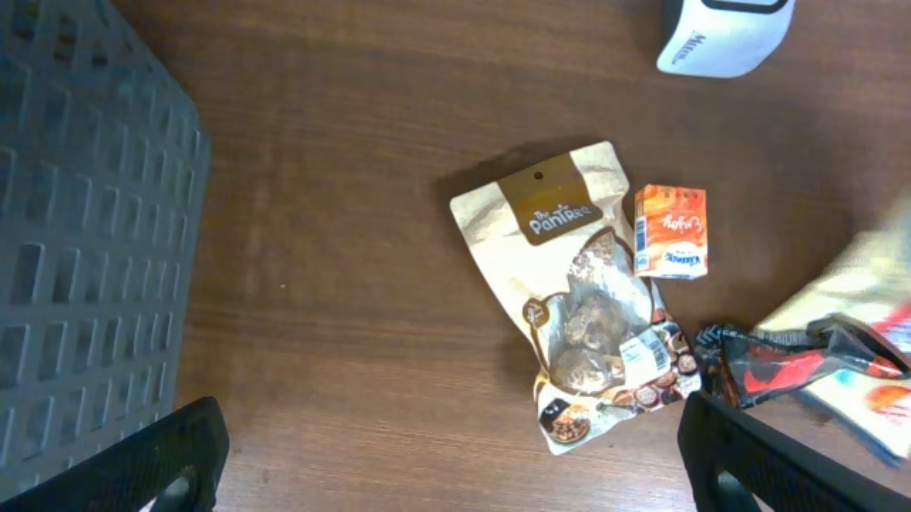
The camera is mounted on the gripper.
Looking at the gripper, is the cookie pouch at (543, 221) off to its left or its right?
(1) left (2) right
2
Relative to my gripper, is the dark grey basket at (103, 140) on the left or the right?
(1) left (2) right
1
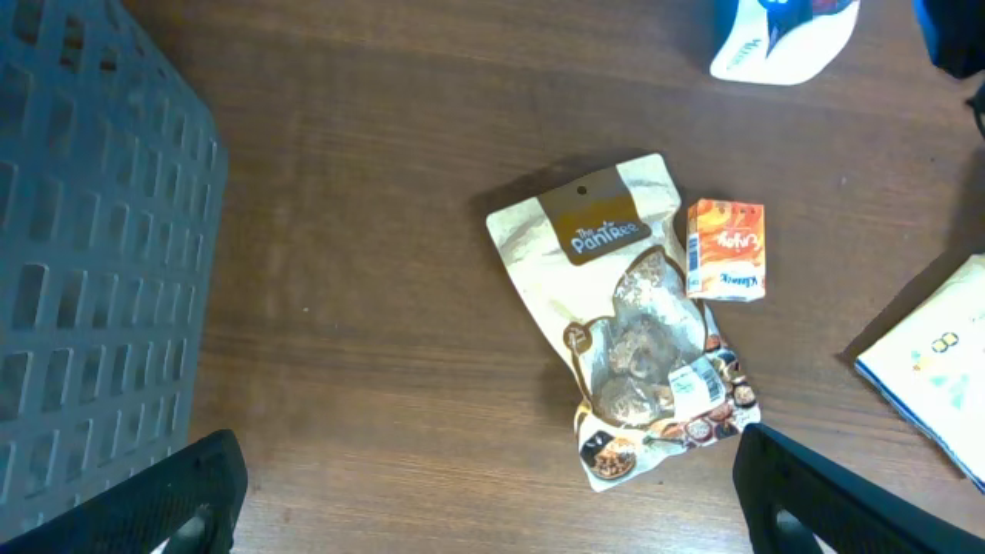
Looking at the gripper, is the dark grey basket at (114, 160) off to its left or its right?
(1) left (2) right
1
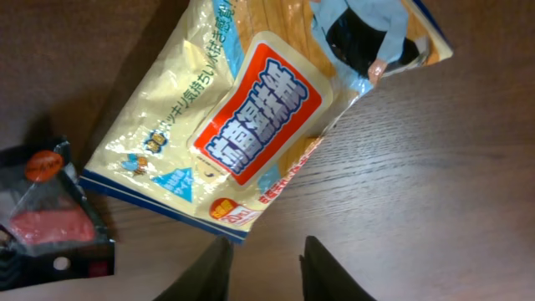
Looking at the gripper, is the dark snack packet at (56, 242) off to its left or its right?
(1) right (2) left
2
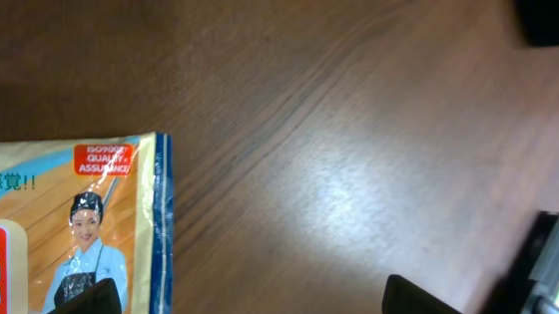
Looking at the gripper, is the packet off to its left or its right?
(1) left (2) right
1
